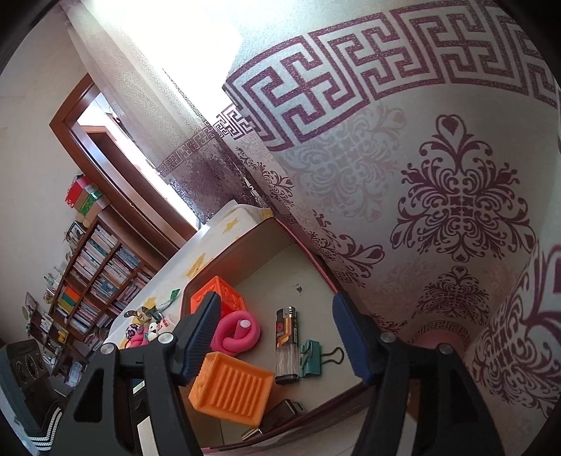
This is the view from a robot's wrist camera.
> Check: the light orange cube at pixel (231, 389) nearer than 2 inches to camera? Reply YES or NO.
NO
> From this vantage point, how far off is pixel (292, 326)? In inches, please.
The range from the camera to pixel (292, 326) is 7.8 inches.
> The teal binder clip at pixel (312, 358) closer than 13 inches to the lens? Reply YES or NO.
YES
